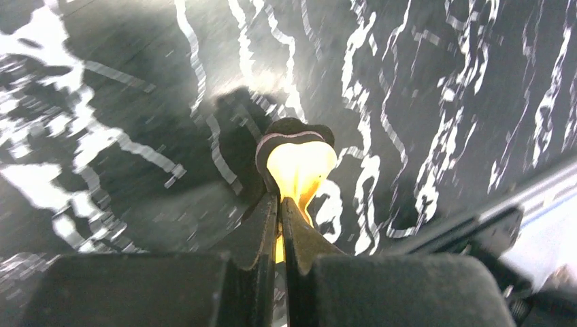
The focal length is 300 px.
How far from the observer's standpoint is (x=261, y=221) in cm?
10.2

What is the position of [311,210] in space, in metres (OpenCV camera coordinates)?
(0.021, 0.034, 0.225)

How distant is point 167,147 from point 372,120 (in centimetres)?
14.0

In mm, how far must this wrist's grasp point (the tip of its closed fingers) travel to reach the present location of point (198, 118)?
64

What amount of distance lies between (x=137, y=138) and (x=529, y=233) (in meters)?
0.506

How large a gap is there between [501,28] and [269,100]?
19.7 centimetres

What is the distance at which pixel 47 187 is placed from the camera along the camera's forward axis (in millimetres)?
147

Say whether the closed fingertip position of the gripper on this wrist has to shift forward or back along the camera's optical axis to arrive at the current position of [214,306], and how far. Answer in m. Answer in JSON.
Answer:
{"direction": "back", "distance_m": 0.117}

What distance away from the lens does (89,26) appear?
0.419ft

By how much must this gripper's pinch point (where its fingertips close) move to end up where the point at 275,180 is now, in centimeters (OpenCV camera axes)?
(-0.1, -1.1, -2.2)

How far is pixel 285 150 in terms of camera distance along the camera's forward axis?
127mm

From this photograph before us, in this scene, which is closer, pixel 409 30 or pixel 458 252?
pixel 409 30

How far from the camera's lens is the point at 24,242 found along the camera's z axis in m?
0.154

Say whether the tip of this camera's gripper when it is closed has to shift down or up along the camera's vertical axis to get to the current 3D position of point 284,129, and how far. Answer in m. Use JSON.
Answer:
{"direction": "up", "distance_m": 0.035}

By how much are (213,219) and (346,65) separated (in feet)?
0.431

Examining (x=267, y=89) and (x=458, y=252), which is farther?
(x=458, y=252)

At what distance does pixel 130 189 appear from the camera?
16.4 centimetres

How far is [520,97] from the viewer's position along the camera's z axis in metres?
0.271

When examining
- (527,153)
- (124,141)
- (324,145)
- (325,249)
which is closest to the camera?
(325,249)

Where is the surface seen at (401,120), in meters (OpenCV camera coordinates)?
(0.090, -0.035, 0.223)

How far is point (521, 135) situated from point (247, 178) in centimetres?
29.2

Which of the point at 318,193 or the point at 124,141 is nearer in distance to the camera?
the point at 124,141

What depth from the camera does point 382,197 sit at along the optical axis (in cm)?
25.2

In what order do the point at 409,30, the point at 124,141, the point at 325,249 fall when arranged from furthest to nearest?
the point at 409,30 → the point at 124,141 → the point at 325,249

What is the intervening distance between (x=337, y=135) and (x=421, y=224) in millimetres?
155

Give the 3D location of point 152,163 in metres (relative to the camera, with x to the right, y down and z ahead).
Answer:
(-0.073, -0.001, 0.163)

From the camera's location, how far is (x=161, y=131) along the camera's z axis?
158mm
